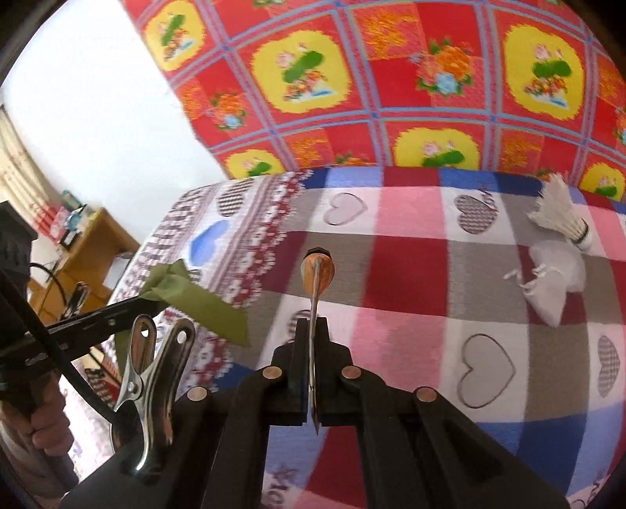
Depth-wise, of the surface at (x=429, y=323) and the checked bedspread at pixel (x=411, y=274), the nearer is the surface at (x=429, y=323).
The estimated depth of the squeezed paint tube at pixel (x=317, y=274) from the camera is five inches.
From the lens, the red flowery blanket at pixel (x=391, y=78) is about eight inches away.
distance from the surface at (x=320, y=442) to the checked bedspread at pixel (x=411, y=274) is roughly six inches
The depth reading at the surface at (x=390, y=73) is eight inches.
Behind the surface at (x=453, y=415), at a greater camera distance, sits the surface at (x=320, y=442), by three inches.
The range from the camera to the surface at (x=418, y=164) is eleven inches.
